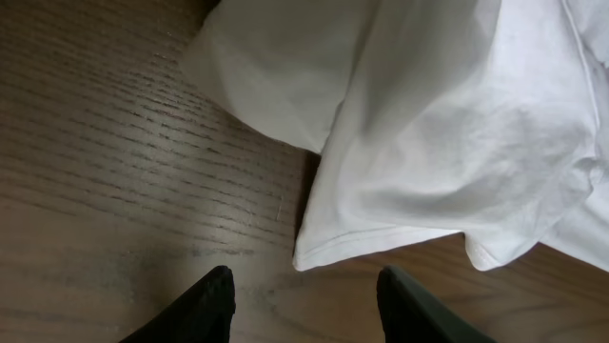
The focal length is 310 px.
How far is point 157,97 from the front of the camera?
133 millimetres

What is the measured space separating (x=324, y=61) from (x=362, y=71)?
0.019 meters

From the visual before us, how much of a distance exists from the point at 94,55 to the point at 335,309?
0.675 feet

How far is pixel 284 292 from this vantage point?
203 mm

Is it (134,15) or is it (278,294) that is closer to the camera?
(134,15)

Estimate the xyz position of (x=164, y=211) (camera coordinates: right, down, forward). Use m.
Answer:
(-0.073, 0.020, 0.158)

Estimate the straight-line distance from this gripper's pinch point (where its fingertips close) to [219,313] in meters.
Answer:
0.027

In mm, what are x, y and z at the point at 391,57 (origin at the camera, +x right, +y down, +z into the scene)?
(40, -54, 145)

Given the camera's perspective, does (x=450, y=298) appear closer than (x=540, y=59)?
No

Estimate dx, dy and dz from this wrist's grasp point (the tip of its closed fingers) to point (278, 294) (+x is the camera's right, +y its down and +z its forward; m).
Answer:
(-0.018, 0.047, 0.108)

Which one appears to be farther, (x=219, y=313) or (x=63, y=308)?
(x=63, y=308)

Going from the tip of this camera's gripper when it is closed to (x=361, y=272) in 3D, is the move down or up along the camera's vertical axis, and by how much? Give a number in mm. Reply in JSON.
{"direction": "down", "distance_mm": 35}

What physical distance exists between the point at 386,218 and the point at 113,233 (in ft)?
0.484

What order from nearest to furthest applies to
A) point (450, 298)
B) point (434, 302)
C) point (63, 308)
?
point (434, 302) → point (63, 308) → point (450, 298)

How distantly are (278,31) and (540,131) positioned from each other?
15.6 centimetres

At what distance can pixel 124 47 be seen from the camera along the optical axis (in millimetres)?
122

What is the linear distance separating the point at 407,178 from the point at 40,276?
20.2 cm

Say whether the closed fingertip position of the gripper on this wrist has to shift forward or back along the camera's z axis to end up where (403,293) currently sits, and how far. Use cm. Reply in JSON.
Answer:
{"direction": "back", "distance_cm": 2.3}

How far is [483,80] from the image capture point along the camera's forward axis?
0.511 feet

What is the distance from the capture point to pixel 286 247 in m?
0.187

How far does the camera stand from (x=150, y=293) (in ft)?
0.593

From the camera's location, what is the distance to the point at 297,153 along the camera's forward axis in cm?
16.0

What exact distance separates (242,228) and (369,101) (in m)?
0.097

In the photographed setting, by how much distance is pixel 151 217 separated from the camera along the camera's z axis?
6.24 inches

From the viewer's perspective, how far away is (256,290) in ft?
0.648

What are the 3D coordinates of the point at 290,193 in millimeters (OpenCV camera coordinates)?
(-9, 12, 170)

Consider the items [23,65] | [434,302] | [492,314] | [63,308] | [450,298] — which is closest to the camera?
[434,302]
